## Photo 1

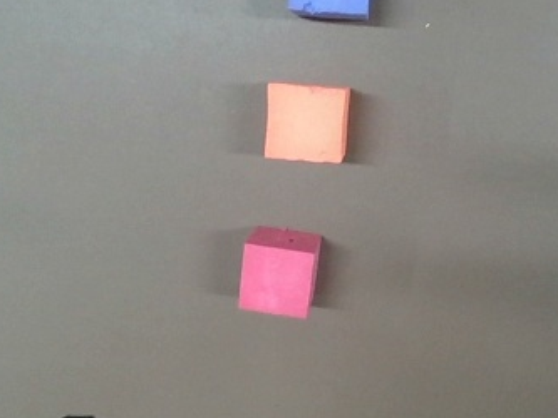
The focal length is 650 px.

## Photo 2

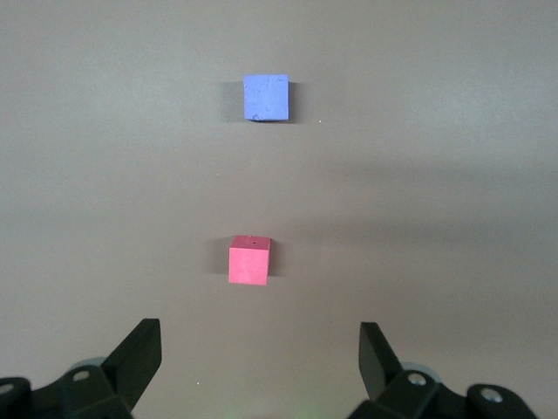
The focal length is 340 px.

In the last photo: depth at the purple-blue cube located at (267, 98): 18.3 in
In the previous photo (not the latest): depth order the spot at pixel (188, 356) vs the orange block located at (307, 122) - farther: the spot at pixel (188, 356)
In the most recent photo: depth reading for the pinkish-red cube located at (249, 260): 20.5 in
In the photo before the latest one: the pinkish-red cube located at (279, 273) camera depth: 21.5 in
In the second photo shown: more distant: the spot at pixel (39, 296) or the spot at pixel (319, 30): the spot at pixel (39, 296)
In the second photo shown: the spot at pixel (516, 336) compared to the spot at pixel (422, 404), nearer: the spot at pixel (422, 404)
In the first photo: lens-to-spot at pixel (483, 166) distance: 22.0 in
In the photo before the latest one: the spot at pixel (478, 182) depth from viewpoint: 22.1 in
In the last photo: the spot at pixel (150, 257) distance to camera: 23.0 in
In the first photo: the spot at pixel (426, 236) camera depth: 22.8 in
